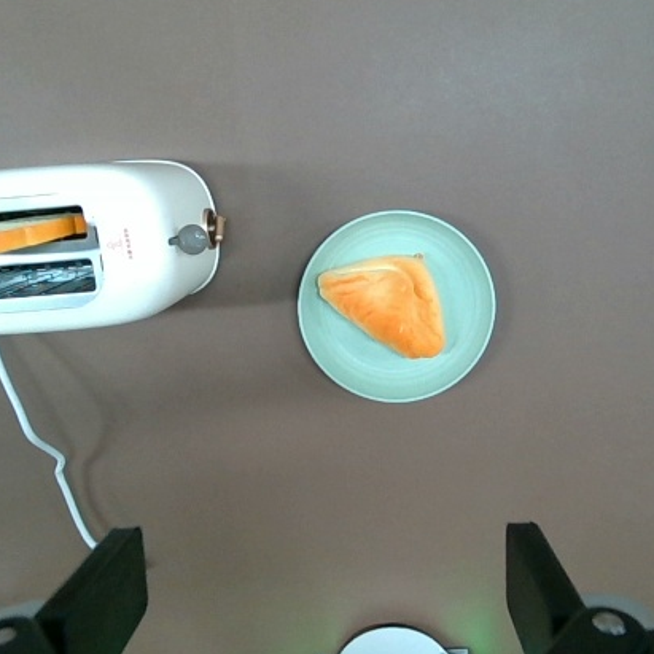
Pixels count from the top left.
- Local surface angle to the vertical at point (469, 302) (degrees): 79
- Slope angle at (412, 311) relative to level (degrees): 29
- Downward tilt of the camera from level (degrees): 75
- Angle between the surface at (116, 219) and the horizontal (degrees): 2
